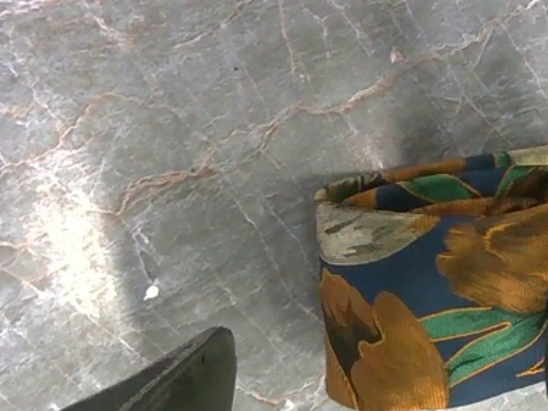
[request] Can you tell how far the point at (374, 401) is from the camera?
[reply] 163 mm
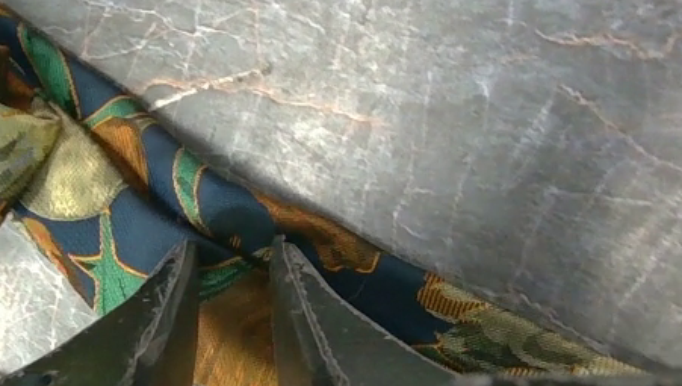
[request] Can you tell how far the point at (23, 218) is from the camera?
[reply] 164 mm
